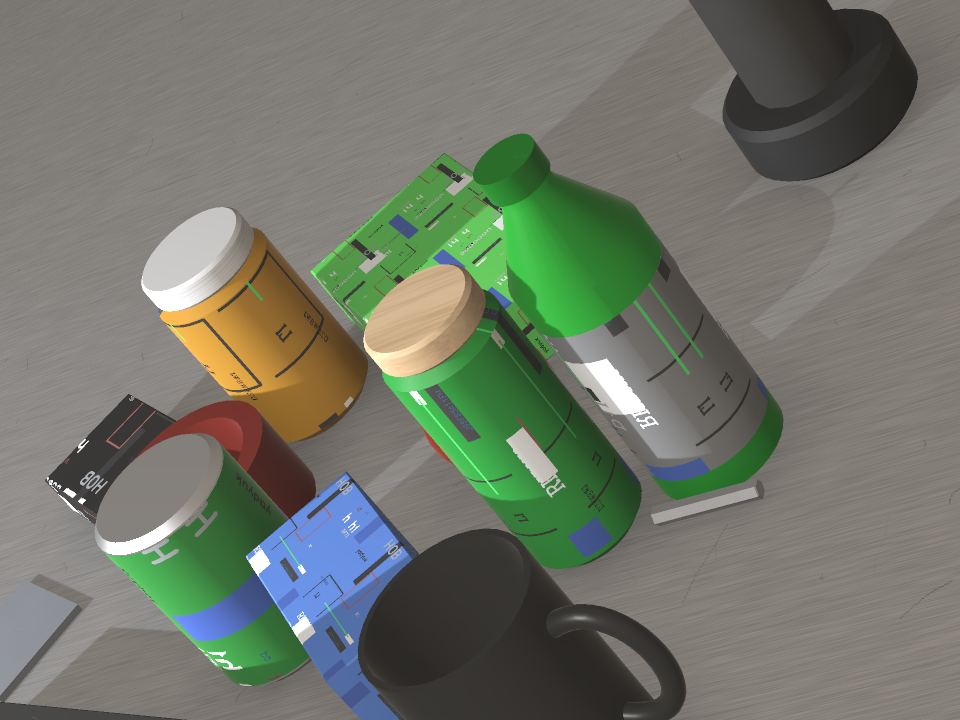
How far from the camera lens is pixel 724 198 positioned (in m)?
1.263

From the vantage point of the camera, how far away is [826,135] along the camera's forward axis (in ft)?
3.955

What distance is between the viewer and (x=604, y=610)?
947 millimetres

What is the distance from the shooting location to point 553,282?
1.033 meters

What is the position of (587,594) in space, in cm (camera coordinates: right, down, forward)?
(4.8, 10.5, 110.3)

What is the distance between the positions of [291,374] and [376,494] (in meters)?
0.087

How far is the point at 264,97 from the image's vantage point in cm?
166.2

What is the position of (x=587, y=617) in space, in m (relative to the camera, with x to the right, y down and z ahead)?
(0.041, 0.099, 0.947)

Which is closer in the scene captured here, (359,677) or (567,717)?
(567,717)

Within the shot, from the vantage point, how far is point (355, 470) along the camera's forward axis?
1280 mm

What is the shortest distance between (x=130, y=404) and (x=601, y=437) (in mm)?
392

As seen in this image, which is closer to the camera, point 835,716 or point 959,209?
point 835,716

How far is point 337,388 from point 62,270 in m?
0.404

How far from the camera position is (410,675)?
1009mm

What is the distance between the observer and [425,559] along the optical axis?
3.303ft

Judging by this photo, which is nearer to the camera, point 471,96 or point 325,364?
point 325,364

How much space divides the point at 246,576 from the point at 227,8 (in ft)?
2.461
